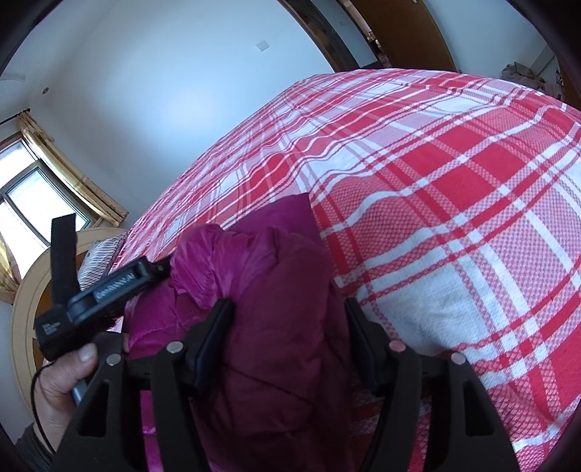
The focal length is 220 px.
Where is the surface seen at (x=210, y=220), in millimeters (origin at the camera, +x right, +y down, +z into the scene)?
(-105, -40, 308)

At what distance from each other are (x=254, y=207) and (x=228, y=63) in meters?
1.97

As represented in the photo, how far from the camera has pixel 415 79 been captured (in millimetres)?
205

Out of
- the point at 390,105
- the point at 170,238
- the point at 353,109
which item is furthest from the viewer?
the point at 170,238

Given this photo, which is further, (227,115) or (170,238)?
(227,115)

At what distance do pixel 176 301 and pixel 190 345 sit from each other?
0.07 metres

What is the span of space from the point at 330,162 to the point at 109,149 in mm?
2483

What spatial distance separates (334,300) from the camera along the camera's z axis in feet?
0.31

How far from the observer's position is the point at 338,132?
224 millimetres

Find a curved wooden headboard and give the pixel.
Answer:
(25, 309)

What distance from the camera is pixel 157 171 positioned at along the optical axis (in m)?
1.90

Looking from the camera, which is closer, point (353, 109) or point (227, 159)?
point (353, 109)

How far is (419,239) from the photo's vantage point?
0.10 metres

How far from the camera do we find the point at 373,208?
0.12 m

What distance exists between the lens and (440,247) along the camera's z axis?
0.08m

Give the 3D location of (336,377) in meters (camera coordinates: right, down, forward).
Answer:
(0.021, 0.051, 0.076)

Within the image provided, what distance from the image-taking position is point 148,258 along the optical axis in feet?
1.43

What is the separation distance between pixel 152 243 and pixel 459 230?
58.9cm
